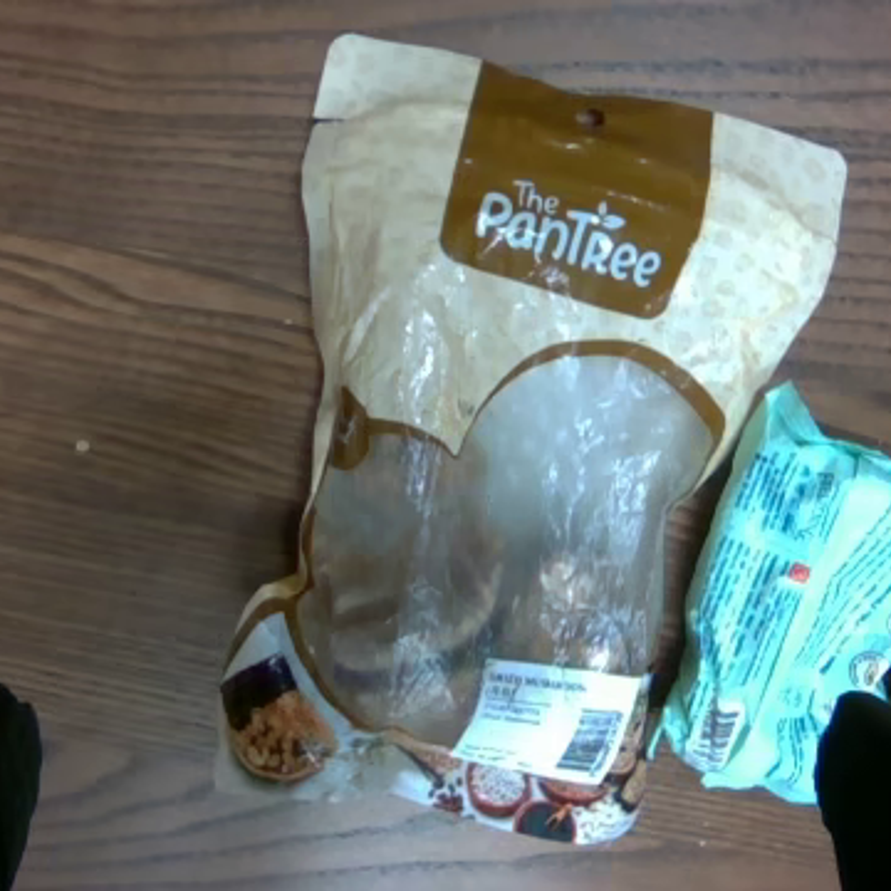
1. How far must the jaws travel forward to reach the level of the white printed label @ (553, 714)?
Approximately 10.2 cm
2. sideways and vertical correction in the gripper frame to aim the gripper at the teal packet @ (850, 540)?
Right: 12.2 cm, down: 5.1 cm
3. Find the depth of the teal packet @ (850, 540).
Approximately 22.5 cm
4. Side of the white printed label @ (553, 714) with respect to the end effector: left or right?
Right
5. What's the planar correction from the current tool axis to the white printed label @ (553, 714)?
Right: 4.0 cm, down: 9.7 cm
